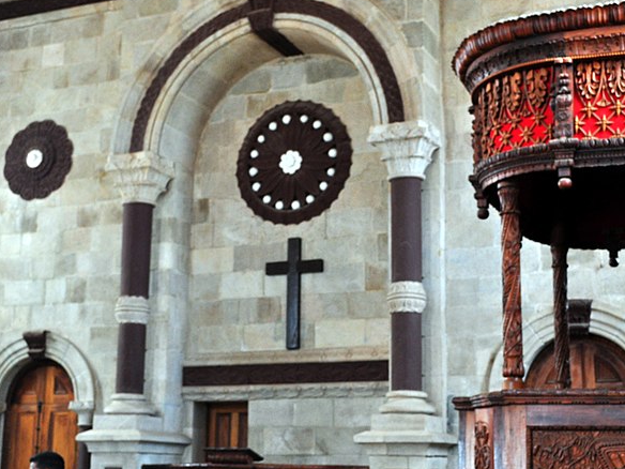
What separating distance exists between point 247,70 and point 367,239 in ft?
8.04

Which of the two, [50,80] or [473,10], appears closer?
[473,10]

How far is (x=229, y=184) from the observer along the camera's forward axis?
11574 millimetres

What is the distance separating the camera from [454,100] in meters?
10.3

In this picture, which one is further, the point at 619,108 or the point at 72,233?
the point at 72,233

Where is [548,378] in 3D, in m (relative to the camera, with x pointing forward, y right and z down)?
(9.67, 2.16, 1.32)

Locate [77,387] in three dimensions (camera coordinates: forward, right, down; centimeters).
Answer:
(1144, -252, 164)

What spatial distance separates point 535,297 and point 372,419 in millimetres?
1858

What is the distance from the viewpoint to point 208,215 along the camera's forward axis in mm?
11612

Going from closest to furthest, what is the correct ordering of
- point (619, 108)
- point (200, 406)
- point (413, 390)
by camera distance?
point (619, 108) < point (413, 390) < point (200, 406)

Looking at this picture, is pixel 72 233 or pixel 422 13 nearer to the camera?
pixel 422 13

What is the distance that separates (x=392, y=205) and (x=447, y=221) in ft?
1.93

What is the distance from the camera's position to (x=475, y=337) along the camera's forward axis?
9.77 meters

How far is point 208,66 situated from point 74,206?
2.23 m

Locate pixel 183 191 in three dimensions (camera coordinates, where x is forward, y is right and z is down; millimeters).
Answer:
(11607, -1403, -471)

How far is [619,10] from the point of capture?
16.4ft

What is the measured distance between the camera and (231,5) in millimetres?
11028

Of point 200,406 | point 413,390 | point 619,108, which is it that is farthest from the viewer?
point 200,406

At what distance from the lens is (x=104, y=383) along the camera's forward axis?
37.1 feet

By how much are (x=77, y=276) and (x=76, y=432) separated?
5.55 ft

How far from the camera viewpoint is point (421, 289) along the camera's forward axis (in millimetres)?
9660

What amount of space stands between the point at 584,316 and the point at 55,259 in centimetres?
590

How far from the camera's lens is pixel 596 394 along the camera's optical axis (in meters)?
4.63
